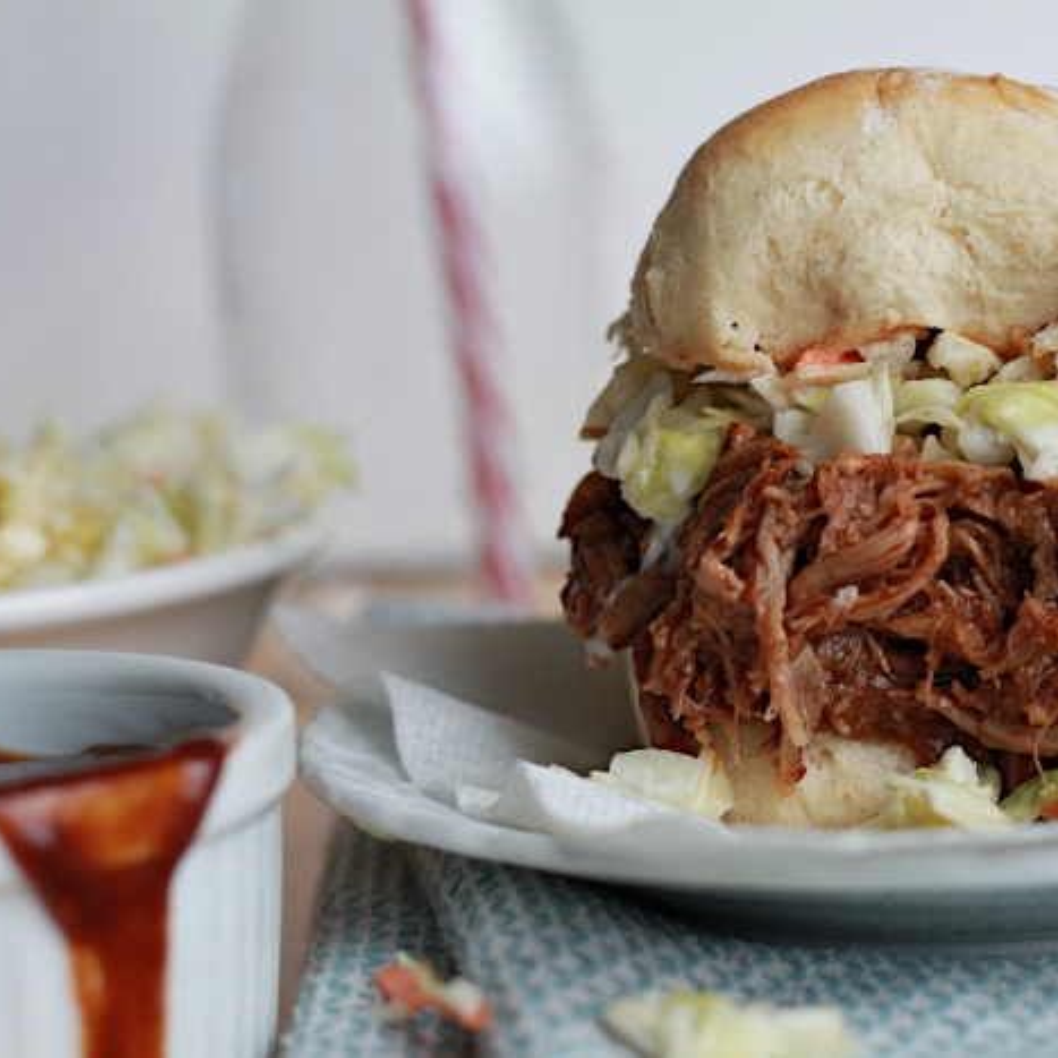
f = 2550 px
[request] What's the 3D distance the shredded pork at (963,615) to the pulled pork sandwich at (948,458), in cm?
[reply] 2.5 centimetres
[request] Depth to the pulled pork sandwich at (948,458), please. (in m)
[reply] 0.374 metres
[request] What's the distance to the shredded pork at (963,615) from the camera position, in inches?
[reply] 14.3 inches
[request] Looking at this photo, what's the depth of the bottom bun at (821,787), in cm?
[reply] 37.3 centimetres
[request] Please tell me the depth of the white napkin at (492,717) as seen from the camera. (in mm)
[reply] 415 millimetres
